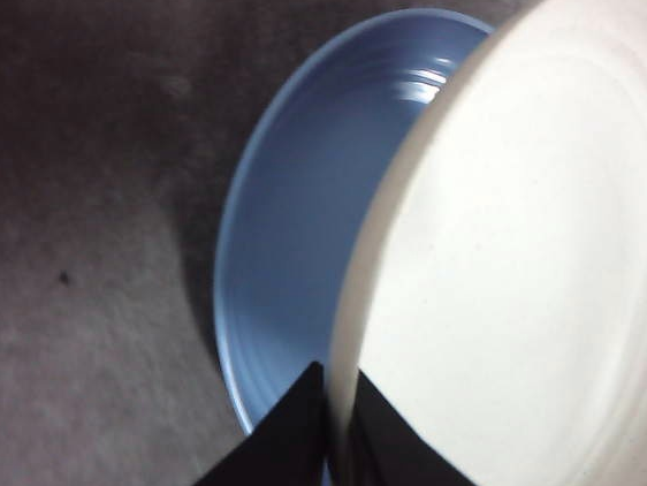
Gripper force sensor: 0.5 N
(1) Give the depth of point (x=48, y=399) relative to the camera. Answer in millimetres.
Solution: 163
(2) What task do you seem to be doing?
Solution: Stacking or unstacking dishes
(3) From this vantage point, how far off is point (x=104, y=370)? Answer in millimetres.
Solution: 171
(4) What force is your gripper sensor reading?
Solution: 0.5 N
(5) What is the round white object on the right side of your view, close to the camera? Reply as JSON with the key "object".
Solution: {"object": "plate"}
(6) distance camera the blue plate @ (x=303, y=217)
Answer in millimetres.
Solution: 198
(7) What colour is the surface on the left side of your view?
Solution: Dark grey
